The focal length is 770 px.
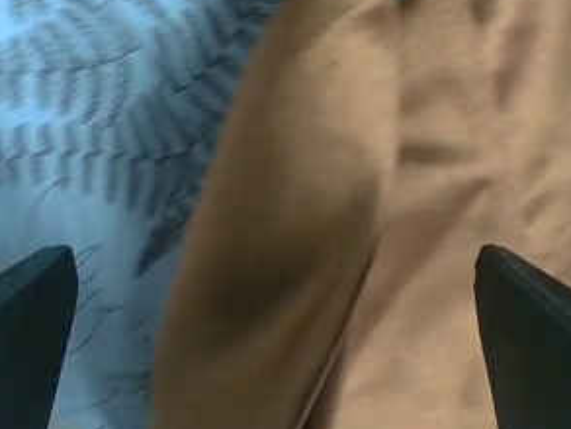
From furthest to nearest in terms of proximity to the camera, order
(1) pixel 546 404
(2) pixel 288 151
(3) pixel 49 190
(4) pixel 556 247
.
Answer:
(4) pixel 556 247, (3) pixel 49 190, (2) pixel 288 151, (1) pixel 546 404

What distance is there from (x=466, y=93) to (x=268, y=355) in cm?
9.0

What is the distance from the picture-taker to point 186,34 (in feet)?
0.552

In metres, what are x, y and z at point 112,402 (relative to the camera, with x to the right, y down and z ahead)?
(-0.041, 0.044, 0.184)

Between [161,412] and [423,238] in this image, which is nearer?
[161,412]

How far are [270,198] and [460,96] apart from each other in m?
0.073

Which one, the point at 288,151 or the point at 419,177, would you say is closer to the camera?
the point at 288,151

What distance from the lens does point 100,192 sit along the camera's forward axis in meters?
0.170

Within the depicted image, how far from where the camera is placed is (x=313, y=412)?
0.509 feet

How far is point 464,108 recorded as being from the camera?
0.656 ft

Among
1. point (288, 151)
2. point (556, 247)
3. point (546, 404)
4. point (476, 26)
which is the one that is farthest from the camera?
point (556, 247)

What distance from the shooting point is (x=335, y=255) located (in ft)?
0.499

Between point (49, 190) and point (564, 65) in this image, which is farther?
point (564, 65)

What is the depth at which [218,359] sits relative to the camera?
0.520 ft

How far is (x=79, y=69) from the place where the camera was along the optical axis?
6.36 inches

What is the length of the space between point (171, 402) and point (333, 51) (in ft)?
0.263

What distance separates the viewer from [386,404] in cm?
21.2

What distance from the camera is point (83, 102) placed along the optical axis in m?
0.164

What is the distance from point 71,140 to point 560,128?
13.3 centimetres

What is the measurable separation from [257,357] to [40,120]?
2.64 inches

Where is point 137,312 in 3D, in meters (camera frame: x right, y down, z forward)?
(-0.034, 0.023, 0.181)

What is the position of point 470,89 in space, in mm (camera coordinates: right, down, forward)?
(48, -33, 199)

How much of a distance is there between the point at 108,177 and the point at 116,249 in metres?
0.017
